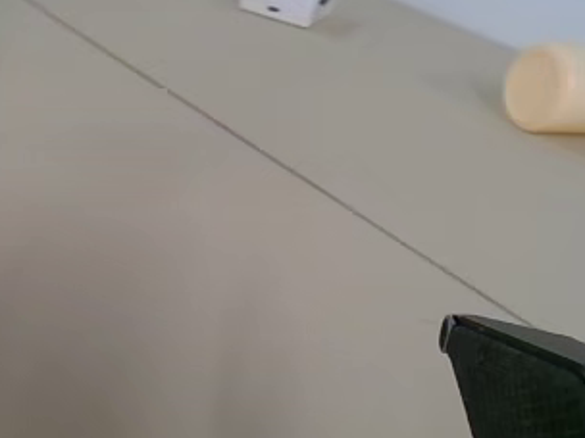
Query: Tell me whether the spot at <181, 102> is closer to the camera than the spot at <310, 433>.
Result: No
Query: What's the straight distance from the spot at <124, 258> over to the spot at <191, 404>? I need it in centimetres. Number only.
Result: 7.0
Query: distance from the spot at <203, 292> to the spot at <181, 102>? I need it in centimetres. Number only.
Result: 17.1
